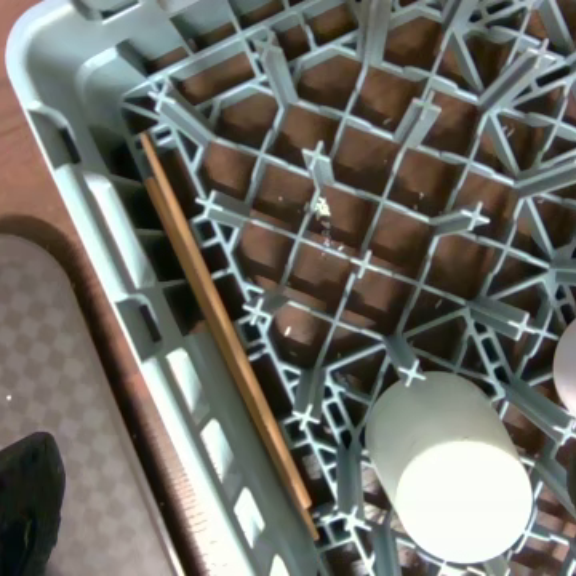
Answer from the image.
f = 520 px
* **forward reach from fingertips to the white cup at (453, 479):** 9 cm.
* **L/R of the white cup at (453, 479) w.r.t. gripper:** Right.
